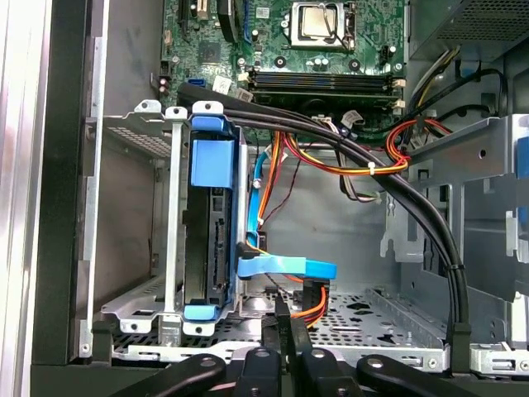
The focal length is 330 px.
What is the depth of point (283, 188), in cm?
33.9
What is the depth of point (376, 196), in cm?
29.9
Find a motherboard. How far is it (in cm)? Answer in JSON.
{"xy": [311, 58], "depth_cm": 32.6}
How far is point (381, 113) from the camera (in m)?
0.325
